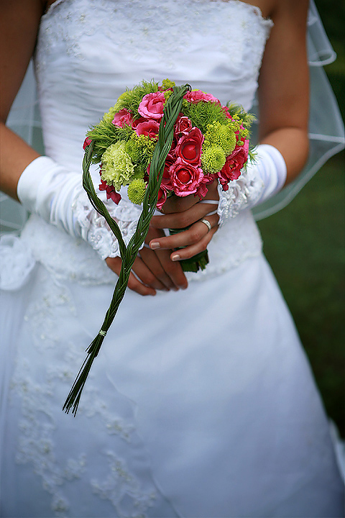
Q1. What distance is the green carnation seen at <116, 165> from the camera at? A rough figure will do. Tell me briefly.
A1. Depth: 66 cm.

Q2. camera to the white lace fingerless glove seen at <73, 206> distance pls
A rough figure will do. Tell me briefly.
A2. 78 cm from the camera.

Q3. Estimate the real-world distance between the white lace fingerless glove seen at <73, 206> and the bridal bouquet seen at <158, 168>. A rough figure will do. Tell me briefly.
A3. About 20 cm, straight-line.

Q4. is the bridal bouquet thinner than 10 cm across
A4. no

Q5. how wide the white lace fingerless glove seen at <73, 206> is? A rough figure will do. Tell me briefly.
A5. Approximately 8 cm.

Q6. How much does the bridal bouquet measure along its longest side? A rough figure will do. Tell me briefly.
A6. My estimate is 39 cm.

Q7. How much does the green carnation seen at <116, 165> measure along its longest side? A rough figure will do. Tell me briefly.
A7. close to 5 cm

